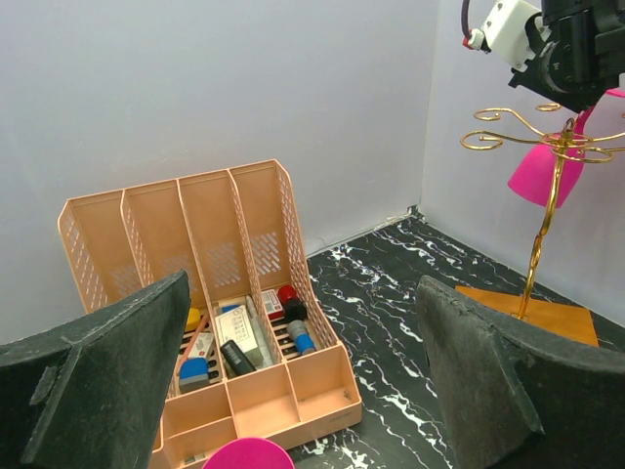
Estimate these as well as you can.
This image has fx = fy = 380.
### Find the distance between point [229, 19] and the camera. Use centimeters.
approximately 62.7 centimeters

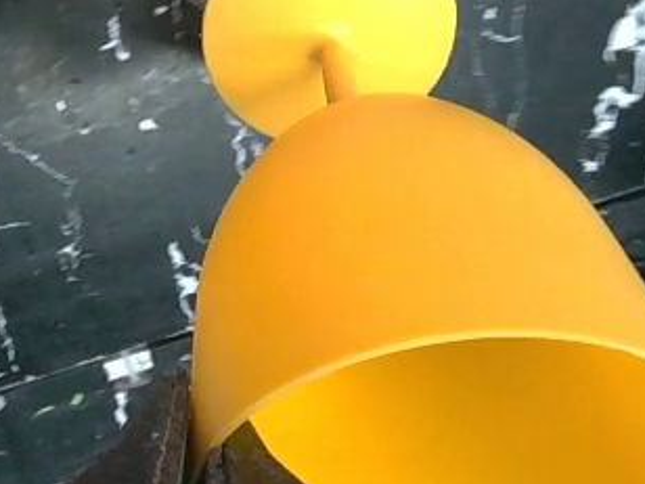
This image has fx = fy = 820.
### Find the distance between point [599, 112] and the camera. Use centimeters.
approximately 39.3 centimeters

